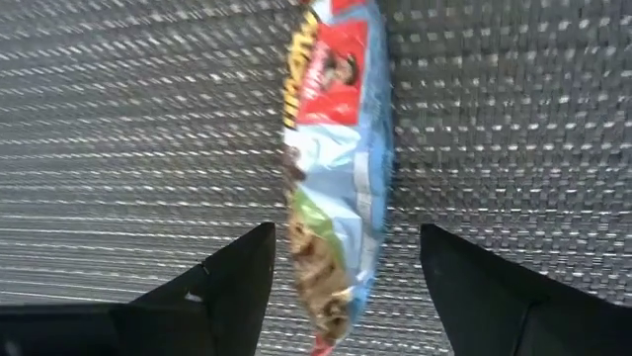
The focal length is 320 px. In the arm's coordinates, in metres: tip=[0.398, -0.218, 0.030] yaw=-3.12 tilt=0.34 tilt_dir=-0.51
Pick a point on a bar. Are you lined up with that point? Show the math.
Bar: at (331, 168)
Where the gripper would land: (348, 236)
Offset right in the image ≈ -0.004 m
Offset up in the image ≈ 0.025 m
Image right, in the arm's axes = (cos(yaw), sin(yaw)) = (cos(-3.12), sin(-3.12)) = (-1.000, -0.022)
Image up, in the arm's axes = (-sin(yaw), cos(yaw)) = (0.022, -1.000)
Move = offset right * image right + offset up * image up = -0.004 * (-1.000, -0.022) + 0.025 * (0.022, -1.000) = (0.005, -0.025) m
New position = tip + move = (0.398, -0.218) + (0.005, -0.025) = (0.403, -0.243) m
Distance to move = sqrt(0.005^2 + (-0.025)^2) = 0.025 m
Lined up (within 0.02 m)? 0.025 >= 0.02, so no
